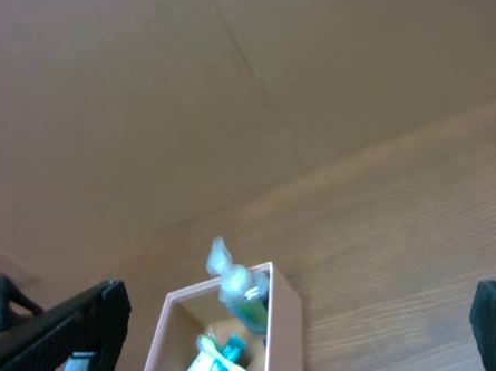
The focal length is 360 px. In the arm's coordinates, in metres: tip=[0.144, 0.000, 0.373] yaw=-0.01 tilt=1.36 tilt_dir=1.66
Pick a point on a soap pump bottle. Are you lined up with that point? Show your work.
Soap pump bottle: at (244, 283)
Where the gripper would land if lowered straight down: below the picture
Gap right in the picture ≈ -0.207 m
Gap up in the picture ≈ 0.240 m
Picture right, in the arm's axes = (cos(yaw), sin(yaw)) = (cos(-0.01), sin(-0.01)) = (1.000, -0.010)
Picture up, in the arm's axes = (-sin(yaw), cos(yaw)) = (0.010, 1.000)
Move = gap right × picture right + gap up × picture up = -0.207 × (1.000, -0.010) + 0.240 × (0.010, 1.000) = (-0.205, 0.242) m
New position = tip + move = (0.144, 0.000) + (-0.205, 0.242) = (-0.061, 0.242) m
Distance to move = √((-0.205)² + 0.242²) = 0.317 m
Lined up (within 0.02 m)? 0.317 ≥ 0.02, so no
